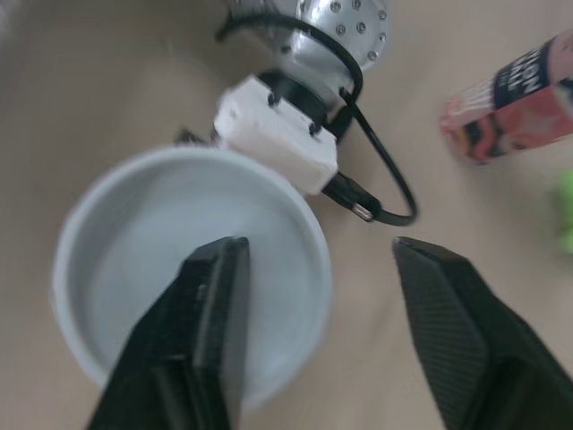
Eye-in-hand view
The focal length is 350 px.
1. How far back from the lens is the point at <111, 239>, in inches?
about 3 in
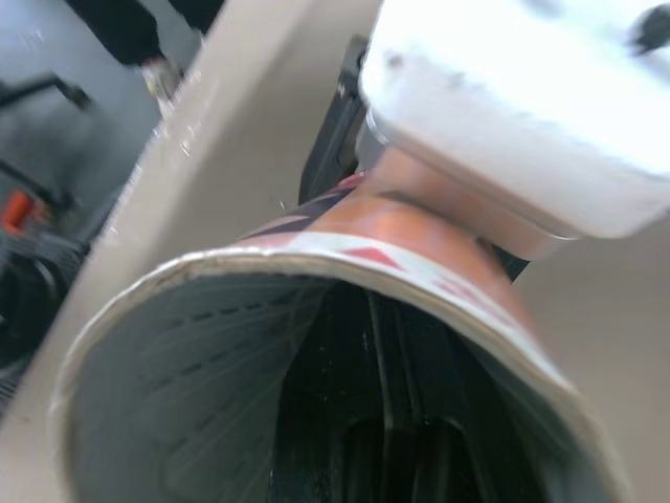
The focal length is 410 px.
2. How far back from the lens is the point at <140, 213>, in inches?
about 9 in
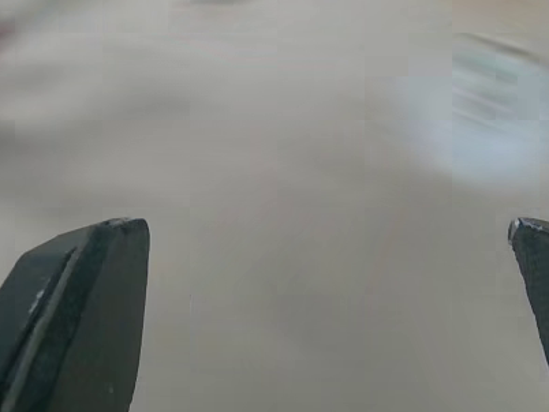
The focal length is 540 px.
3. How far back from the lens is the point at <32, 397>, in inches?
about 2 in
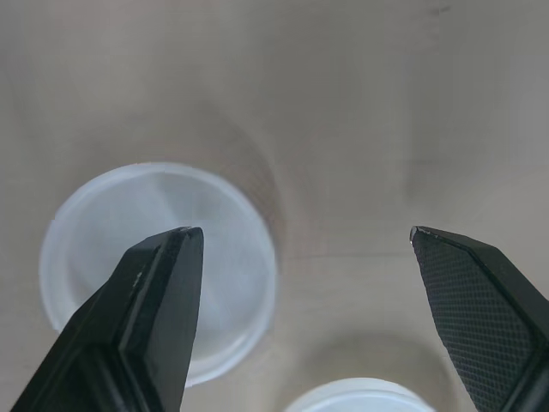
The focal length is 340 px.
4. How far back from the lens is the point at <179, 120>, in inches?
about 4 in
